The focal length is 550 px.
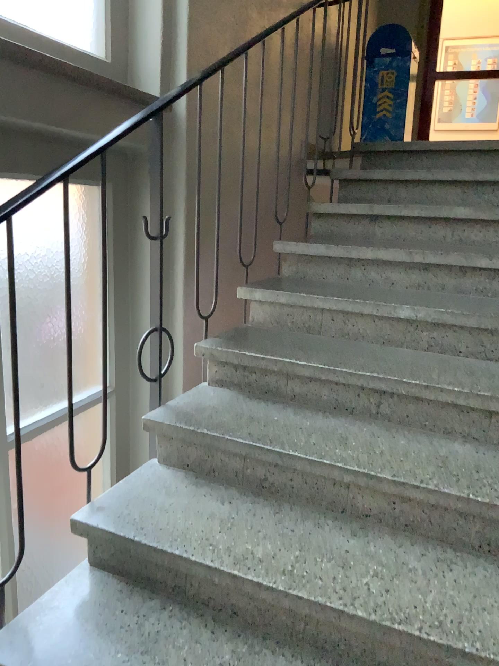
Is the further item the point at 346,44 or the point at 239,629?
the point at 346,44

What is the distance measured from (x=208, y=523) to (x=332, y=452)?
0.38 m

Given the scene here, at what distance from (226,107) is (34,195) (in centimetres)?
111

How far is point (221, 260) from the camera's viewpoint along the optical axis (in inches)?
101

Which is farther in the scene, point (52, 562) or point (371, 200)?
point (371, 200)

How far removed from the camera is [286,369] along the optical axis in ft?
5.93

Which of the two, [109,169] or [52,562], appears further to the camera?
[109,169]

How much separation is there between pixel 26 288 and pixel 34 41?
0.72m

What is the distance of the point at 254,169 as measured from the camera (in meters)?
2.25

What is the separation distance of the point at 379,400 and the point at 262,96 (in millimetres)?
1302

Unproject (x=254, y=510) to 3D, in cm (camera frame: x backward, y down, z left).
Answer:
(-151, 50, -2)

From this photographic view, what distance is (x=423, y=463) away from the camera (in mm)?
1447

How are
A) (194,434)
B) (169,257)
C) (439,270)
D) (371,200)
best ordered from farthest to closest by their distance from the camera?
(371,200), (169,257), (439,270), (194,434)

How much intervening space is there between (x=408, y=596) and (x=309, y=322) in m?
1.07

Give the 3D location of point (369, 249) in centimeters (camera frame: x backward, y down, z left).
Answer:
(-226, -31, -49)

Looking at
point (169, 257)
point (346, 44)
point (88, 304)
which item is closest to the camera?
point (88, 304)

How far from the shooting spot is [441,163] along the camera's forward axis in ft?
8.77

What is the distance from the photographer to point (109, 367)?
1.64 meters

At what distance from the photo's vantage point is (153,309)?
235 centimetres

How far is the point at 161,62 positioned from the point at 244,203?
63 centimetres

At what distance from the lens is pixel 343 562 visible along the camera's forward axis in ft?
4.25

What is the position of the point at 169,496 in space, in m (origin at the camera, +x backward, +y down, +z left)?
(-1.55, 0.48, 0.22)

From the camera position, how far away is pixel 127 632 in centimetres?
128
